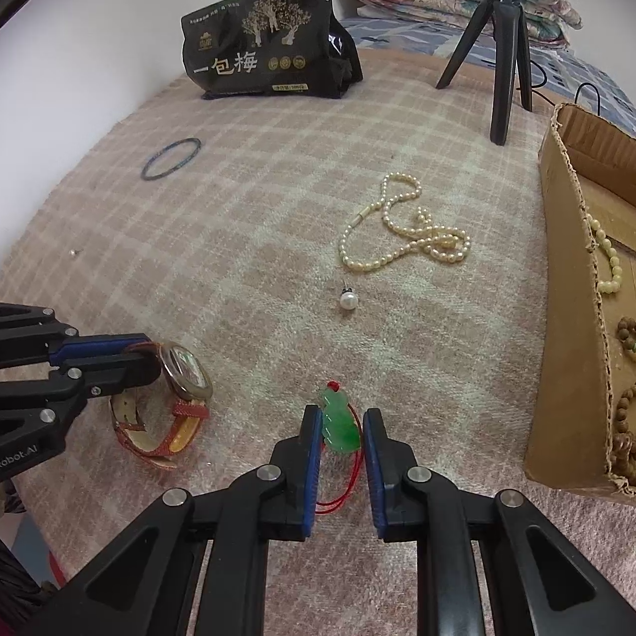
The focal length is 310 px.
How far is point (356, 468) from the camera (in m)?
0.122
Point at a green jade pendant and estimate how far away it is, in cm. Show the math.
Location: (339, 430)
Endpoints: (325, 387), (347, 453)
Span in pixels = √((347 - 325)² + (453 - 387)²) = 70 px
Actual span ≈ 3.1 cm
Depth = focal length × actual span / span in pixels = 310 × 3.1 / 70 = 13.7 cm
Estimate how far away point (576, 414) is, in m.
0.076
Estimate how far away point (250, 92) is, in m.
0.281
